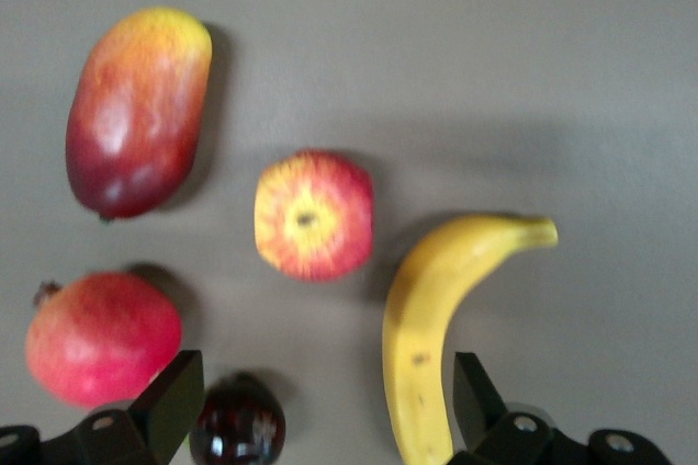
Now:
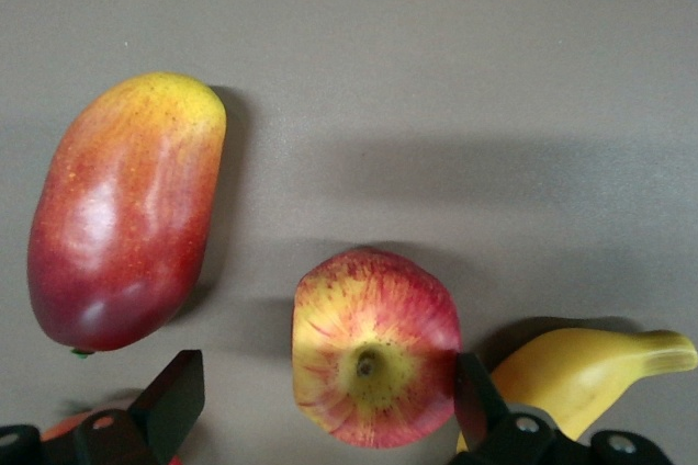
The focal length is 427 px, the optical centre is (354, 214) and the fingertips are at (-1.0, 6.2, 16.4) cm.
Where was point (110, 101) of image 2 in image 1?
[125, 26]
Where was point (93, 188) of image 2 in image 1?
[114, 91]
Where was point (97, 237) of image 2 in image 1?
[117, 127]
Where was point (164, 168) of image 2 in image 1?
[165, 79]
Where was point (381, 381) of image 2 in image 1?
[315, 229]
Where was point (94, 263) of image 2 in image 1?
[116, 147]
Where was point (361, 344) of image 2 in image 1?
[300, 202]
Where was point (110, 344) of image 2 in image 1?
[126, 212]
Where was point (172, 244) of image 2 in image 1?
[172, 137]
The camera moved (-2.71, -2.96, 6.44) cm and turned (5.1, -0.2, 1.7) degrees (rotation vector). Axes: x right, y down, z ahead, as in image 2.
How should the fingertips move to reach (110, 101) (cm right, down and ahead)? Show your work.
Same point in image 1: (125, 26)
Lens distortion: small
Without the rotation = (125, 26) rotated by (-5.1, 0.2, -1.7) degrees = (130, 77)
Disparity in y = 77 - 101 = -24 px
Pixels from centre = 77 - 214 = -137 px
Depth = (focal length * move down - pixels from centre * move ahead) / disparity = (427 * (-2.96) - (-137) * 6.44) / (-24) = (-1263.92 - (-882.28)) / (-24) = -381.64 / (-24) = 15.9 cm
Right of the camera: about -9.3 cm
Down from the camera: about -4.2 cm
From the fingertips = (right, down, depth) - fingertips = (-9.3, -4.2, 15.9) - (-1.0, 6.2, 16.4) = (-8.3, -10.4, -0.5) cm
Between the fingers? no
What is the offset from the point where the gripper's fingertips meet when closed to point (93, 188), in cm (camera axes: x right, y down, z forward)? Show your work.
Same point in image 1: (114, 91)
Lens distortion: small
Without the rotation = (114, 91) rotated by (-5.1, 0.2, -1.7) degrees = (118, 138)
Disparity in y = 138 - 188 = -50 px
Pixels from centre = 138 - 214 = -76 px
Depth = (focal length * move down - pixels from centre * move ahead) / disparity = (427 * (-2.96) - (-76) * 6.44) / (-50) = (-1263.92 - (-489.44)) / (-50) = -774.48 / (-50) = 15.5 cm
Right of the camera = (x - centre x) * depth / focal length = (93 - 354) * 15.5 / 427 = -9.5 cm
Down from the camera = (y - centre y) * depth / focal length = (188 - 214) * 15.5 / 427 = -0.9 cm
From the fingertips = (right, down, depth) - fingertips = (-9.5, -0.9, 15.5) - (-1.0, 6.2, 16.4) = (-8.5, -7.1, -0.9) cm
Between the fingers? no
